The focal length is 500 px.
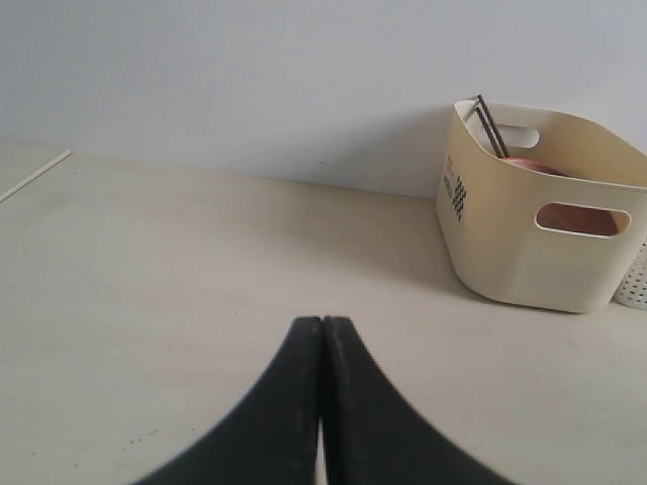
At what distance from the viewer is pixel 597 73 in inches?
23.71

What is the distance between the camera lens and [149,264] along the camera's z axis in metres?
0.48

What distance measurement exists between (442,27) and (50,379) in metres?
0.53

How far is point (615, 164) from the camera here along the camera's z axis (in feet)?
1.80

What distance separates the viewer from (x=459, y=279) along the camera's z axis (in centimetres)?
52.2

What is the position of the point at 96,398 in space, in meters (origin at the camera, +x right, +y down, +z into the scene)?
(-0.152, 0.120, 0.339)

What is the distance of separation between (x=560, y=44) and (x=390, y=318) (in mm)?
391

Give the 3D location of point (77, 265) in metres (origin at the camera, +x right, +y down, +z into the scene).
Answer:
(-0.228, 0.042, 0.467)

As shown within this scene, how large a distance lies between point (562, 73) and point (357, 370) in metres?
0.62

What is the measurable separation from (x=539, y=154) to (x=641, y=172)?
164 millimetres

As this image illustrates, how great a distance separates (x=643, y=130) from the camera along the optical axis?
2.079 feet

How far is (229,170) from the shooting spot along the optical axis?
69.6 centimetres

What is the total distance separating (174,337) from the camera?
0.40m

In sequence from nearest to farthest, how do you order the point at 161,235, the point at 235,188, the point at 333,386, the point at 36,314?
the point at 333,386 < the point at 36,314 < the point at 161,235 < the point at 235,188

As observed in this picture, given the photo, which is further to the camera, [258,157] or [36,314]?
[258,157]

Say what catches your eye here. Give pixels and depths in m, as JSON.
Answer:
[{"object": "bin", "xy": [535, 217], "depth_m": 0.437}]

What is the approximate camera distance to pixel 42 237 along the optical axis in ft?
1.64
